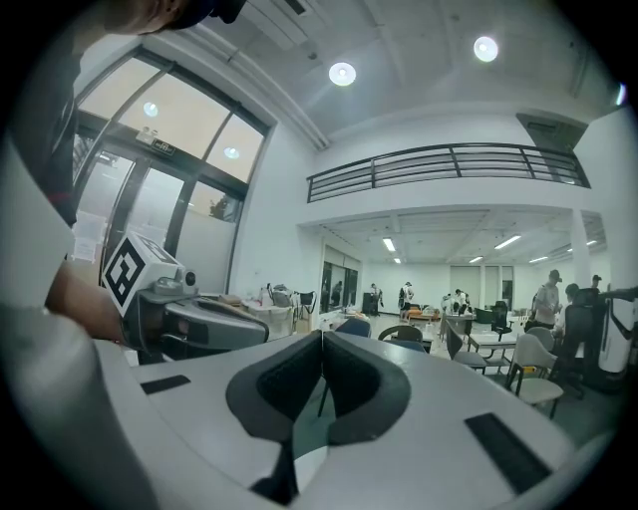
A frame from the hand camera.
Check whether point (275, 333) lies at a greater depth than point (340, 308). no
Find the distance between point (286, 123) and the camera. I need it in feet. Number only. 10.4
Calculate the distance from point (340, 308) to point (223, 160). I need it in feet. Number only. 20.6
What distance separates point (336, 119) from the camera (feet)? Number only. 10.5
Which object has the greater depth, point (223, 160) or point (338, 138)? point (338, 138)
